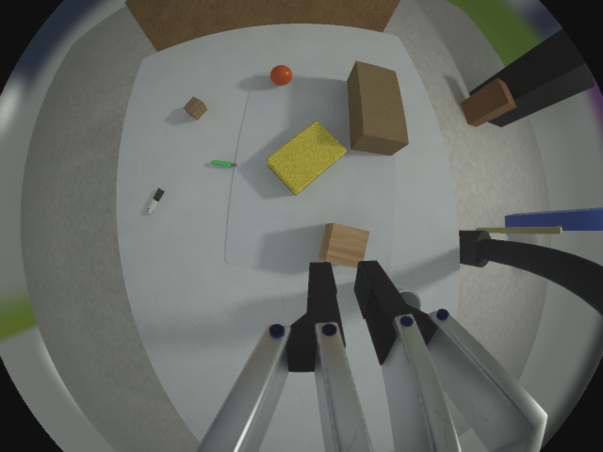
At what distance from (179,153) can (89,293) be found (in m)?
2.078

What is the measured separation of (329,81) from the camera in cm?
34.0

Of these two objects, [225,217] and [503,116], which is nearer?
[225,217]

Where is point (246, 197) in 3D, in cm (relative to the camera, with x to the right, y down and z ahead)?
(-9.1, -4.7, 32.5)

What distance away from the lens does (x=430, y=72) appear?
4.565 feet

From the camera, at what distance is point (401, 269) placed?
34.8cm

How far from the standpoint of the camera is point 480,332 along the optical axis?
1.412 m

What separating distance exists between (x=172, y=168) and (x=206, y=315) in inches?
10.97

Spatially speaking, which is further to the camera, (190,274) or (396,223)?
(396,223)

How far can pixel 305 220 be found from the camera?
33.3 centimetres

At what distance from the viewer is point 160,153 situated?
31.3cm

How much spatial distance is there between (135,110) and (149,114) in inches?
2.29

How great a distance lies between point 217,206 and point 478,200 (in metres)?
2.112

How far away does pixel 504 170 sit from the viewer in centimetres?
146.3

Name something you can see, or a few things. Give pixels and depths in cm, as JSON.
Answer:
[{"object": "plug", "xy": [223, 163], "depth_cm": 31.4}, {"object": "sponge", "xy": [305, 157], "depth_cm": 30.4}, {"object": "cube", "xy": [195, 107], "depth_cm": 29.2}, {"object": "box", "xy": [376, 110], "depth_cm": 27.8}, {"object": "ball", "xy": [281, 74], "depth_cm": 29.4}, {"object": "battery", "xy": [154, 201], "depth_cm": 30.0}]

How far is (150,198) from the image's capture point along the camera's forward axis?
311 millimetres

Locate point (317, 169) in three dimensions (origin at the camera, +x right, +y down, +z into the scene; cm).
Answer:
(2.4, -8.6, 30.6)
